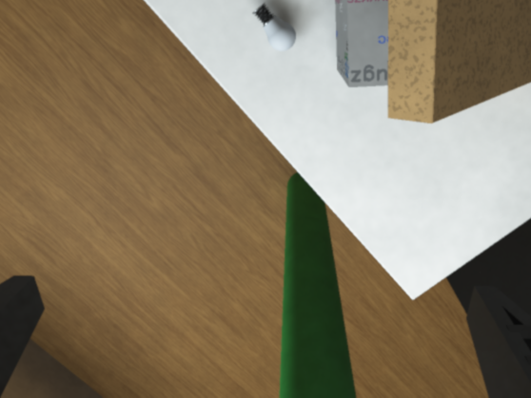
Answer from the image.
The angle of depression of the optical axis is 68°.
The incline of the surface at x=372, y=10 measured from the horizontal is 0°.
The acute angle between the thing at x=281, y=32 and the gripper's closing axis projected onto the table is 49°.
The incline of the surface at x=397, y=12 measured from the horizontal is 43°.
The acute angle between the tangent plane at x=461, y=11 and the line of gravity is 43°.
